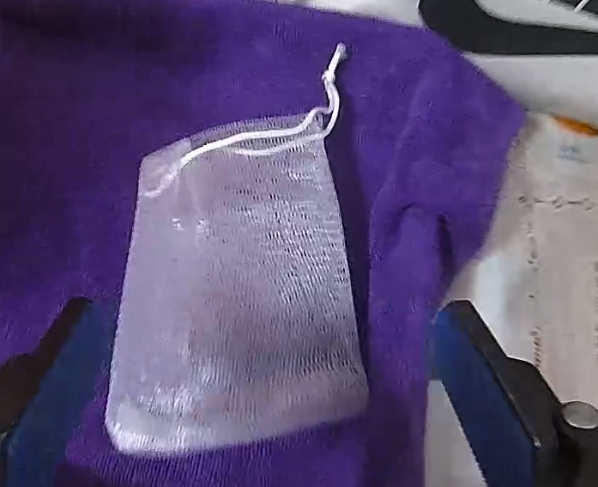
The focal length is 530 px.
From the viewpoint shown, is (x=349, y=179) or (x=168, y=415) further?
(x=349, y=179)

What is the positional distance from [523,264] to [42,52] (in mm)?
230

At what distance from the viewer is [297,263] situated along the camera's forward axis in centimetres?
17.5

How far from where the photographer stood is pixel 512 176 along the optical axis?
0.20 metres

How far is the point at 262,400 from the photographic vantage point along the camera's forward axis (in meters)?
0.15

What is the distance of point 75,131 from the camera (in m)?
0.20

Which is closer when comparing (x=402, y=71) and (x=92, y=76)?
(x=402, y=71)

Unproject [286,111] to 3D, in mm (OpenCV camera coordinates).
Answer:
(-5, -51, 200)

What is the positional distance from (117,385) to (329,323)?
7.2cm

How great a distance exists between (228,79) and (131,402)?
0.427 feet

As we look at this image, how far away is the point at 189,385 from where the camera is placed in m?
0.16

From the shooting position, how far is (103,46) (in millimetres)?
213

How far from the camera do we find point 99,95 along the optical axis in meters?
0.21

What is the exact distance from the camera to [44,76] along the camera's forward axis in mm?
217

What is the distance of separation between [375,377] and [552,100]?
13.4 cm

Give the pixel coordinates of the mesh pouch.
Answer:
[243, 271]

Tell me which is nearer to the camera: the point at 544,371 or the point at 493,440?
the point at 493,440

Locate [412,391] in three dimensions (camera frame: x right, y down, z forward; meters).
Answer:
(0.032, 0.042, 0.142)
